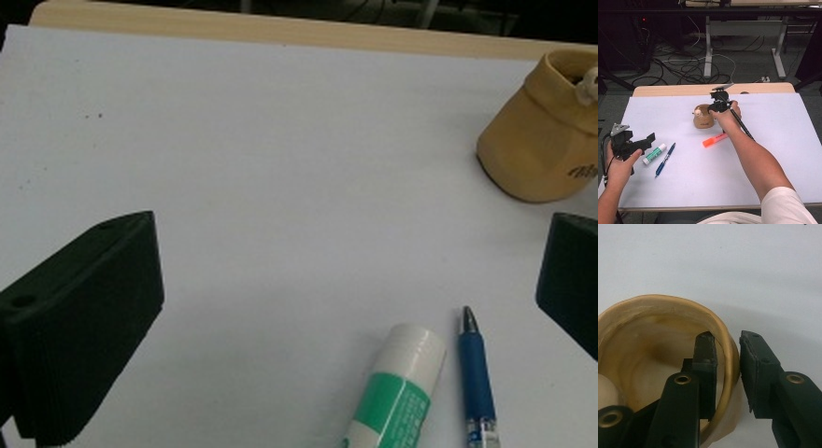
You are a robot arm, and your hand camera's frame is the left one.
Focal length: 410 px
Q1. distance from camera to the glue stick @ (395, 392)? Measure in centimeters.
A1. It's 15.1 centimeters away.

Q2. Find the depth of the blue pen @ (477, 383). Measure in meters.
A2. Estimated at 0.173 meters.

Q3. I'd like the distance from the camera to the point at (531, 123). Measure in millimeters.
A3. 243 millimeters or so.

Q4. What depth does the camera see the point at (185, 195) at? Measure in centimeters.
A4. Depth: 22.6 centimeters.

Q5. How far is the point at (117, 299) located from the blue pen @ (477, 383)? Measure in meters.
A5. It comes to 0.158 meters.

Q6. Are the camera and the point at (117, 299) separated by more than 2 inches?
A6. Yep.

